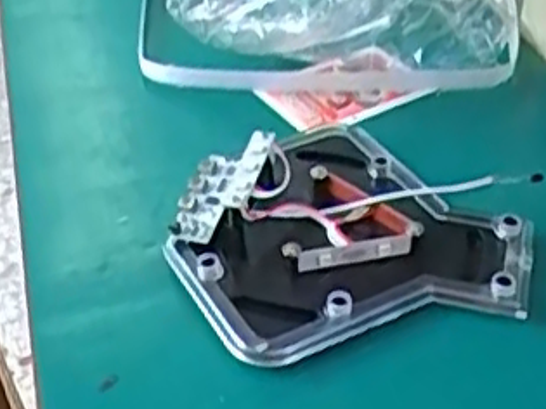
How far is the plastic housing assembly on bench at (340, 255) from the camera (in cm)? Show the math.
Edge pixels: (183, 289), (530, 222)
Real span ≈ 15.5 cm
Span in pixels = sqrt((530 - 183)^2 + (289 - 222)^2) = 353 px
Focal length ≈ 970 px
Distance from the camera = focal length * real span / span in pixels = 970 * 15.5 / 353 = 42.6 cm
